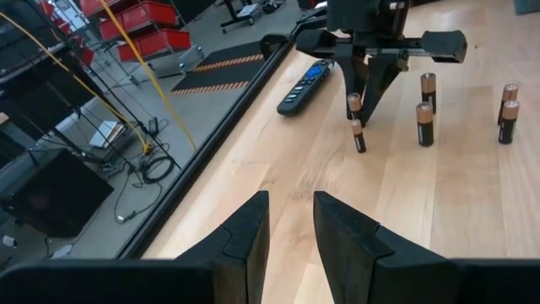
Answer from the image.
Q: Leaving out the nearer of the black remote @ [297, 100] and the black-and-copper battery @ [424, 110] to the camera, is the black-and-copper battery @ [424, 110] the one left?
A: no
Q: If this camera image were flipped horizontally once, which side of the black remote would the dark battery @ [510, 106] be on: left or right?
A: left
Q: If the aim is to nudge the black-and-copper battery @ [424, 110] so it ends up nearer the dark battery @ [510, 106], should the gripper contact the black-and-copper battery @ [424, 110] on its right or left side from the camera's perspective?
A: left
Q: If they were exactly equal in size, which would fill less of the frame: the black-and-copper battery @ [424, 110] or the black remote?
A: the black remote
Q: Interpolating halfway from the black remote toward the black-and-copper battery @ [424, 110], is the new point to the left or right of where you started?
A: right
